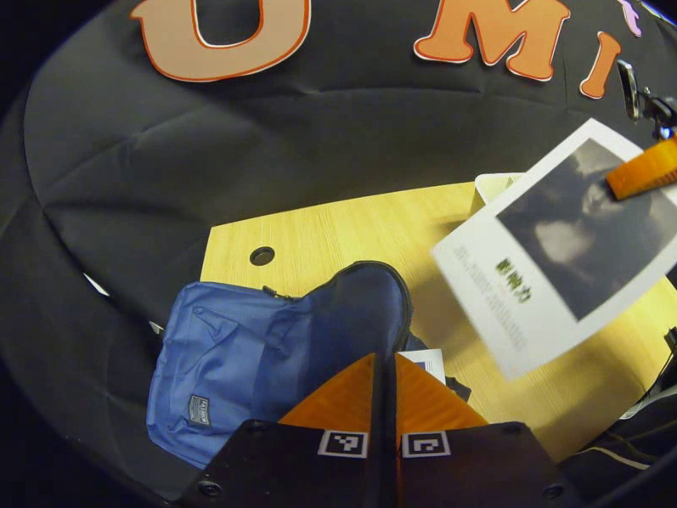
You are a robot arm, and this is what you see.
**Question:** Is the point at (192, 211) further away from the camera than the blue schoolbag near (235, 354)? (yes/no)
**Answer:** Yes.

**Question:** Guess how far the bookshelf near (494, 183) is from the lens.
**Answer:** Approx. 40.9 centimetres.

**Question:** What's the camera's distance to the point at (505, 397)?
**Answer:** Approx. 31.0 centimetres.

**Question:** Give me the depth of the point at (235, 172).
**Answer:** Approx. 52.4 centimetres.

**Question:** How far away from the viewer does the point at (166, 211) sit?
**Answer:** Approx. 53.6 centimetres.

**Question:** What's the additional depth of the point at (163, 248) compared with the point at (502, 71)?
**Answer:** Approx. 23.4 centimetres.

**Question:** how far is it the blue schoolbag near (235, 354) to the point at (502, 71)
**Answer:** Approx. 72.7 centimetres.

**Question:** distance camera the point at (218, 210)
**Answer:** Approx. 60.4 centimetres.

